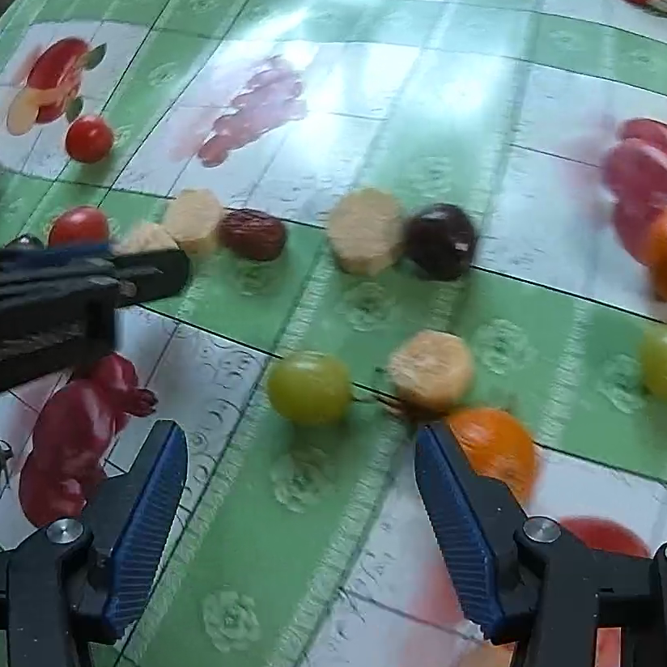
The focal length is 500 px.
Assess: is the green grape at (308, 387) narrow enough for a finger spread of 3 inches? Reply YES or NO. YES
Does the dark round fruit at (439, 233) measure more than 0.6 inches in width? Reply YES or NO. YES
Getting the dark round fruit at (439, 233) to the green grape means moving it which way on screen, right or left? left
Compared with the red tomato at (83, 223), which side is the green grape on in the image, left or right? right
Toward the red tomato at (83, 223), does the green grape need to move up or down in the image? up
